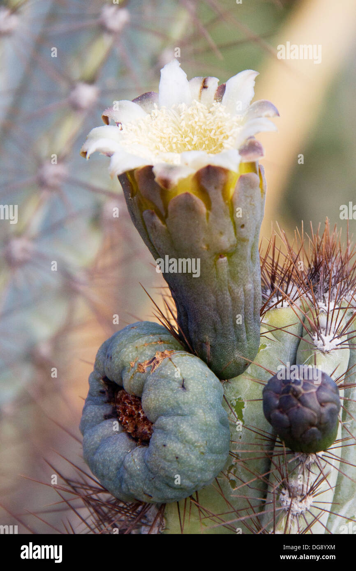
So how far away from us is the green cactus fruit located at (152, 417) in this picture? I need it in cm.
Somewhere near 15.7 cm.
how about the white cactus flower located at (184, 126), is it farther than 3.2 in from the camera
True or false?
true
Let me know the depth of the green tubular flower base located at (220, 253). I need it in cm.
Estimated at 15.3 cm.
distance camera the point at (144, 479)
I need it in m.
Roughly 0.156 m from the viewpoint.
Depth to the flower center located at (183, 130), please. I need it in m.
Estimated at 0.161 m.
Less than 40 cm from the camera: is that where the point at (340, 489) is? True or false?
true
